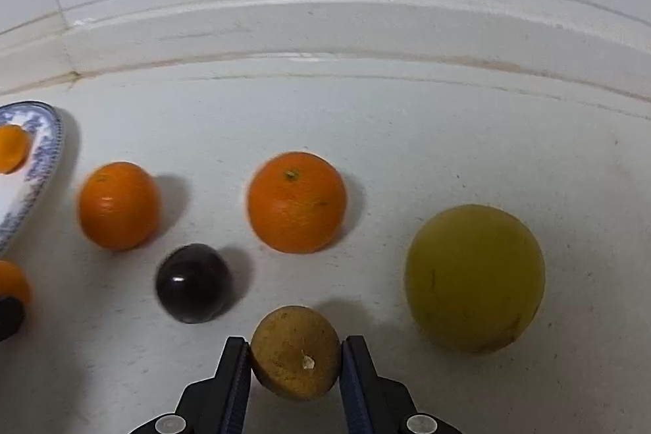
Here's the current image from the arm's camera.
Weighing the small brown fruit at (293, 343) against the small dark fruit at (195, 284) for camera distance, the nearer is the small brown fruit.
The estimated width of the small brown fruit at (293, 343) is 2.5 centimeters.
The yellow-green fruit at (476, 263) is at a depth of 11.1 centimeters.
